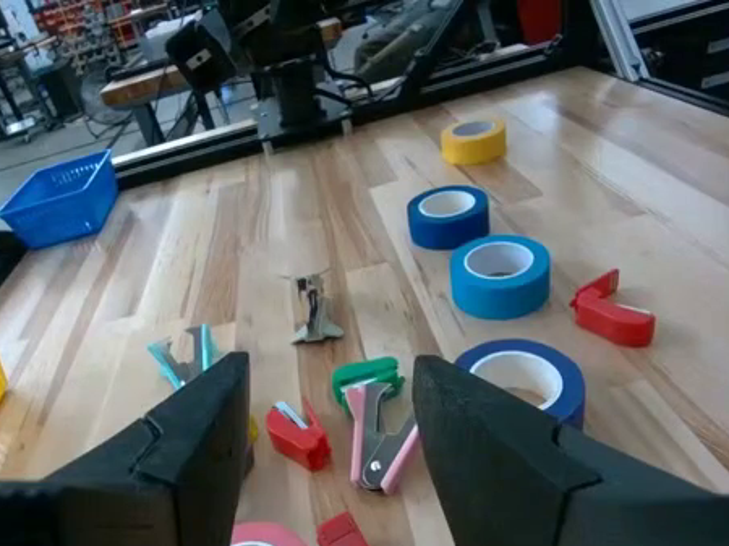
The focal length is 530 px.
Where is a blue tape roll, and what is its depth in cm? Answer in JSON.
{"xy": [515, 363], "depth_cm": 26.7}
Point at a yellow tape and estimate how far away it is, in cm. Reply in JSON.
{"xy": [472, 138], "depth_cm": 50.7}
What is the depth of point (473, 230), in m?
0.396
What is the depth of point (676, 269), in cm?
32.2
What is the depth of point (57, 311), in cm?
48.7
